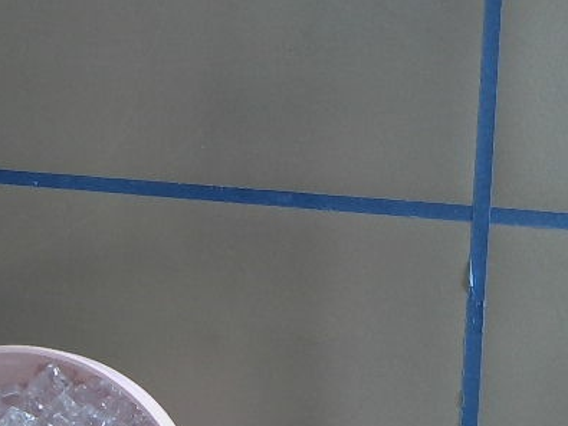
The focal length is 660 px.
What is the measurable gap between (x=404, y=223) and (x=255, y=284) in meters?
0.10

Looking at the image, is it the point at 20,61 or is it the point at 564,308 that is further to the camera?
the point at 20,61

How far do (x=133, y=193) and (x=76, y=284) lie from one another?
0.07 m

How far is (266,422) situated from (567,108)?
269mm

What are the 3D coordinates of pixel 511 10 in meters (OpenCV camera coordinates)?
(0.144, -0.129, 0.426)

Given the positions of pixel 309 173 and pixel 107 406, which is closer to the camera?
pixel 107 406

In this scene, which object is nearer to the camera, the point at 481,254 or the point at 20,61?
the point at 481,254

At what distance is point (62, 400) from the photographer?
0.39 metres

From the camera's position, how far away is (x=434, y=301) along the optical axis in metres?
0.42

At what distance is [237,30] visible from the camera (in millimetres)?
440

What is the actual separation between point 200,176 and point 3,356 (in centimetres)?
16.2

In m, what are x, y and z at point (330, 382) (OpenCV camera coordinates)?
(0.028, 0.104, 0.418)

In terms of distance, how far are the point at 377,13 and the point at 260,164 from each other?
12.5cm

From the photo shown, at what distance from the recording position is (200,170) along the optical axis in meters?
0.43

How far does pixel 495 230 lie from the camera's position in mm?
416

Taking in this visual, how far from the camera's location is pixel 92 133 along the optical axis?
44.4 centimetres

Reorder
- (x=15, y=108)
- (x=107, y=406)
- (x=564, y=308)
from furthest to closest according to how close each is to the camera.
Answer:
(x=15, y=108)
(x=564, y=308)
(x=107, y=406)

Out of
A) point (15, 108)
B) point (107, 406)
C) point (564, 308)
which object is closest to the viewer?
point (107, 406)

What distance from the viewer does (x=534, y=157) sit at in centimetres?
41.8

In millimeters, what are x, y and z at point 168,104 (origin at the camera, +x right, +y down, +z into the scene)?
(-77, -73, 441)

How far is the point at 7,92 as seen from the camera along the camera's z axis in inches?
17.77

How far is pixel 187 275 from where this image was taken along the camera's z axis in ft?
1.41

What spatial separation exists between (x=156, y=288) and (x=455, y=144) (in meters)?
0.21
